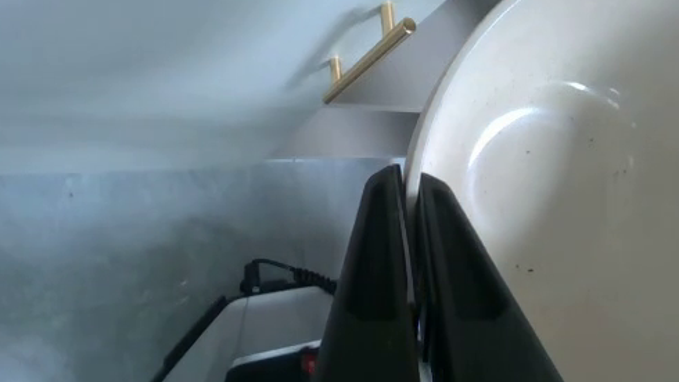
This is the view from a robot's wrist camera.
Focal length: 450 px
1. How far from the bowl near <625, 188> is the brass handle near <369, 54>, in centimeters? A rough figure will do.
Just about 22 centimeters.
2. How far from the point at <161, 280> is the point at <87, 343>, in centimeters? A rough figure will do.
Just about 15 centimeters.
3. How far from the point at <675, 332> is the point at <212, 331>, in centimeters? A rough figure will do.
Just about 59 centimeters.
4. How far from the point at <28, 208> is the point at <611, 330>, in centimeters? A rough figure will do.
Just about 83 centimeters.
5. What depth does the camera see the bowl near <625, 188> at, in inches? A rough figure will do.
Somewhere near 6 inches.
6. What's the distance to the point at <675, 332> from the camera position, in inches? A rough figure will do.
The point at <675, 332> sits about 6 inches away.
